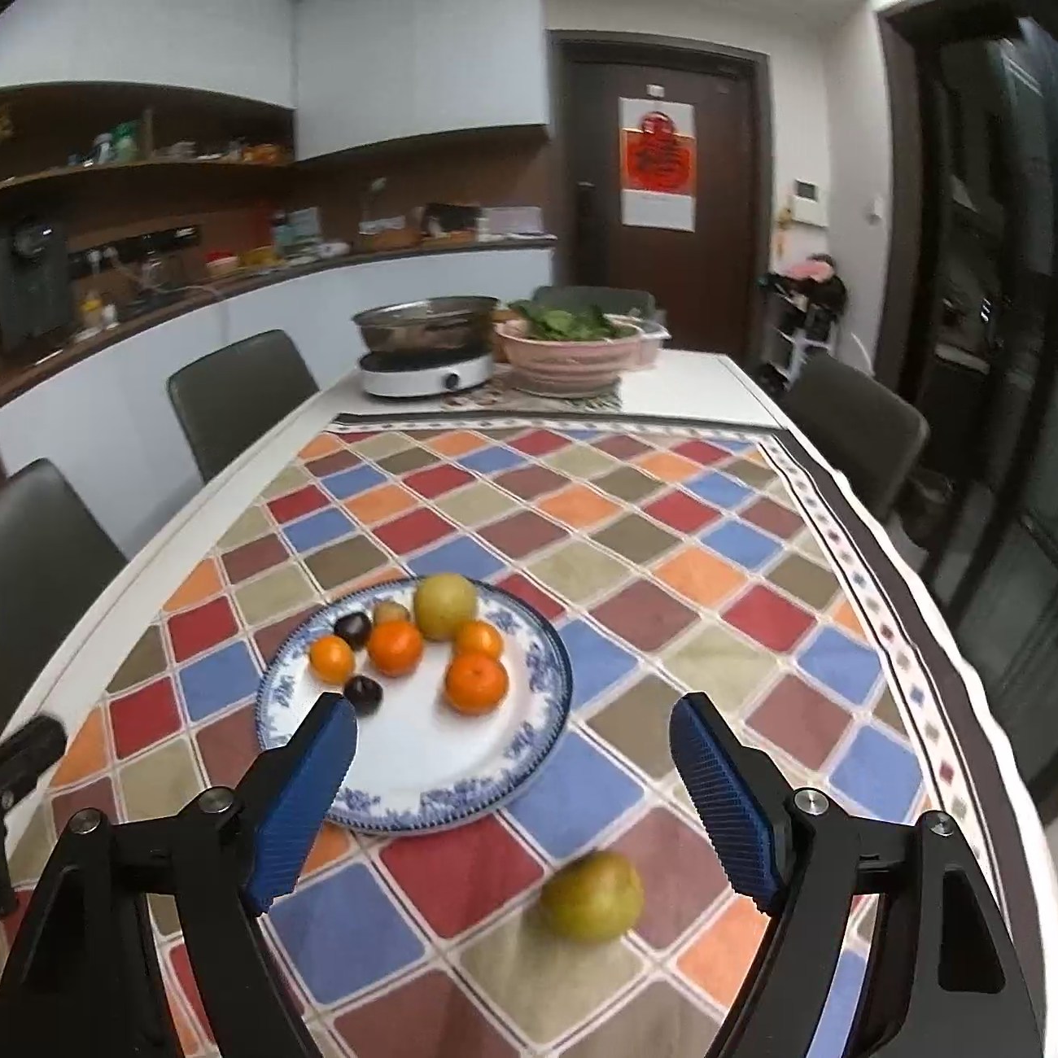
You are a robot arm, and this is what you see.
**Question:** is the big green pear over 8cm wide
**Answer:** No

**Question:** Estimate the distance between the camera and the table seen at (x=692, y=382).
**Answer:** 86.9cm

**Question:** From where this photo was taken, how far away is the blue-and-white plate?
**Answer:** 28.8cm

